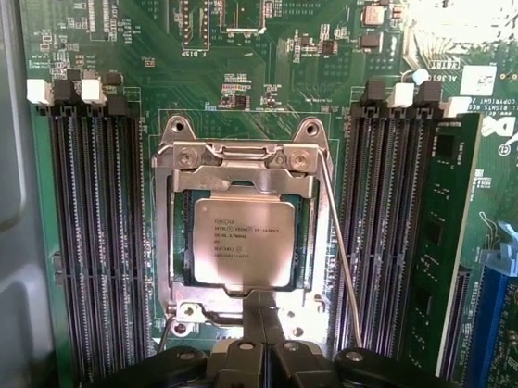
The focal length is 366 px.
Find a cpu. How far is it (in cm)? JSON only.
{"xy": [242, 243], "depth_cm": 15.8}
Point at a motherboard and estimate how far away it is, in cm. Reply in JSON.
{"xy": [308, 65], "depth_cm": 14.7}
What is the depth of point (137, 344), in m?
0.177
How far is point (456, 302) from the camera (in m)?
0.160
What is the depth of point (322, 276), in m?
0.167
